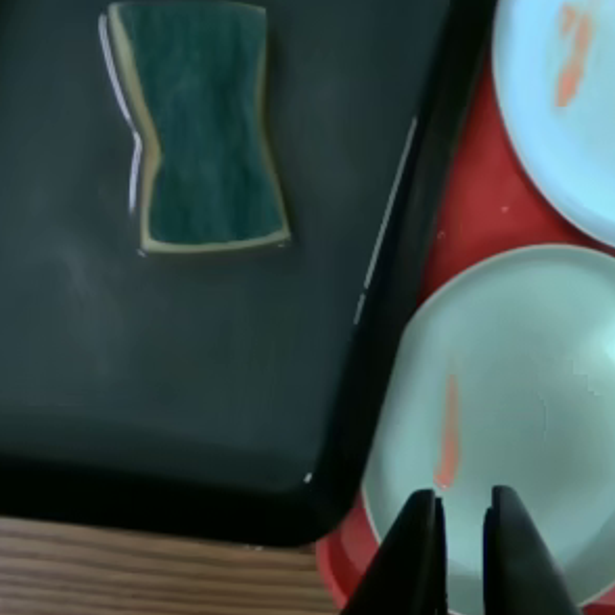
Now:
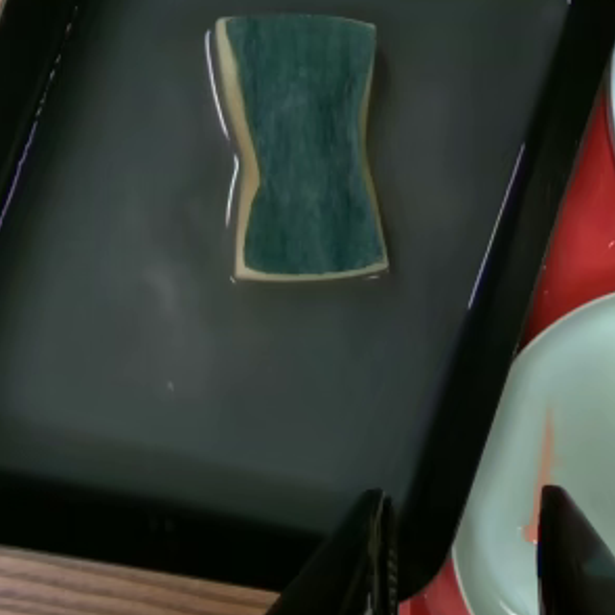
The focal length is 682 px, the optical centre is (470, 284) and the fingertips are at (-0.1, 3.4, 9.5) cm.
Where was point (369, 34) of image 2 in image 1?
[259, 18]
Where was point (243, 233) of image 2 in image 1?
[147, 208]
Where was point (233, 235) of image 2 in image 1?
[137, 210]
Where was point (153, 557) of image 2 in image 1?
[81, 516]
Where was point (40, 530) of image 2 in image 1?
out of view
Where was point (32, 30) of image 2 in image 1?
out of view
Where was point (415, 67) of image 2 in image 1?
[309, 46]
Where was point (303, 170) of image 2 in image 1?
[201, 147]
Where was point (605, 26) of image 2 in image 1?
[484, 6]
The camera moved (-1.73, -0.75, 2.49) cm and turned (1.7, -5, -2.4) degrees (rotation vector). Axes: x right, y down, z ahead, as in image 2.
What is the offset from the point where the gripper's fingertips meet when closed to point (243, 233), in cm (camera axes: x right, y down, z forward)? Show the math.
Match in image 1: (147, 208)
Lens distortion: small, but the parallax is too slight for a reliable depth
Depth ≈ 23.3 cm
Right of the camera = (x - centre x) × depth / focal length = (243 - 470) × 23.3 / 682 = -7.8 cm
Down from the camera = (y - centre y) × depth / focal length = (233 - 284) × 23.3 / 682 = -1.7 cm
Offset = (right, down, depth) - fingertips = (-7.8, -1.7, 23.3) - (-0.1, 3.4, 9.5) = (-7.7, -5.1, 13.8) cm
Would the fingertips close on that exact spot? no
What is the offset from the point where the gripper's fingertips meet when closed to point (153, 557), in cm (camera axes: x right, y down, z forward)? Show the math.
Match in image 1: (81, 516)
Lens distortion: small
Without the rotation = (81, 516) rotated by (-1.7, 5, 2.4) degrees = (144, 513)
Disparity in y = 513 - 557 = -44 px
Pixels from centre = 513 - 284 = 229 px
Depth = (focal length × move down - pixels from centre × move ahead) / disparity = (682 × (-0.75) - 229 × 2.49) / (-44) = (-511.5 - 570.21) / (-44) = -1081.71 / (-44) = 24.6 cm
Right of the camera = (x - centre x) × depth / focal length = (153 - 470) × 24.6 / 682 = -11.4 cm
Down from the camera = (y - centre y) × depth / focal length = (557 - 284) × 24.6 / 682 = 9.8 cm
Offset = (right, down, depth) - fingertips = (-11.4, 9.8, 24.6) - (-0.1, 3.4, 9.5) = (-11.3, 6.4, 15.1) cm
Would the fingertips close on that exact spot? no
